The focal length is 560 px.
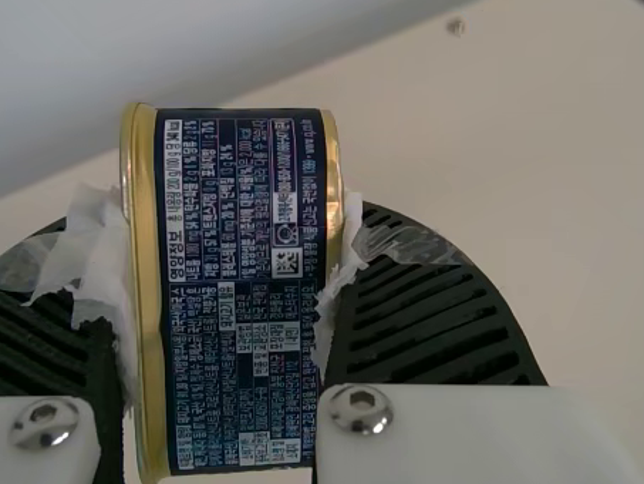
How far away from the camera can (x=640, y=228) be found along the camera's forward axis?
398 mm

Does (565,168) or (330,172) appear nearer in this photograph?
(330,172)

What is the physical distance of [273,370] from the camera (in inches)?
4.68

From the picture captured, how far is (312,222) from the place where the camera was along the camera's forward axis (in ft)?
0.374

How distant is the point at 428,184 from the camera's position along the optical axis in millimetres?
405

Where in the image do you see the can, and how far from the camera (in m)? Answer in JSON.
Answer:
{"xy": [235, 286], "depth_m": 0.114}

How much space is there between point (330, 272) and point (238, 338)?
2.4 cm

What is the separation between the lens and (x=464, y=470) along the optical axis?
0.215ft

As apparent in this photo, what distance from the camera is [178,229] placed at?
11.0 cm

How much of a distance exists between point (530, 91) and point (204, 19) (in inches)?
10.51

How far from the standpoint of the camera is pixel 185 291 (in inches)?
4.40

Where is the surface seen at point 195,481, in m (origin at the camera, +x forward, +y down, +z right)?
(0.301, 0.129, -0.068)

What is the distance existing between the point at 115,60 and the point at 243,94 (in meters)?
0.119

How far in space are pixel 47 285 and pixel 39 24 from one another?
31.9 centimetres

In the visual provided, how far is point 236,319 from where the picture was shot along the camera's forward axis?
11.5 cm

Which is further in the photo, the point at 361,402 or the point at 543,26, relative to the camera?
the point at 543,26

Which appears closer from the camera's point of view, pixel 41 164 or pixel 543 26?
pixel 41 164

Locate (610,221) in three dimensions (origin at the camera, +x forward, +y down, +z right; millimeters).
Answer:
(400, -15, 200)
